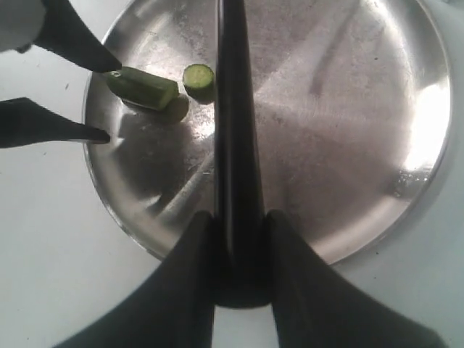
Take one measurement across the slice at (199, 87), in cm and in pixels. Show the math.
Real span: about 2.8 cm
Edge pixels: (199, 64), (199, 102)
Apparent span = 102 - 64 = 38 px
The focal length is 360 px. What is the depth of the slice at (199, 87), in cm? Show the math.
Depth = focal length * real span / apparent span = 360 * 2.8 / 38 = 26.5 cm
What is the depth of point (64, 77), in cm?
32.9
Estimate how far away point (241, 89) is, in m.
0.138
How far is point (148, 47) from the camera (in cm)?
30.5
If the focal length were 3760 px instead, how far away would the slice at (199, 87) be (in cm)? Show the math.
Depth = focal length * real span / apparent span = 3760 * 2.8 / 38 = 277.1 cm
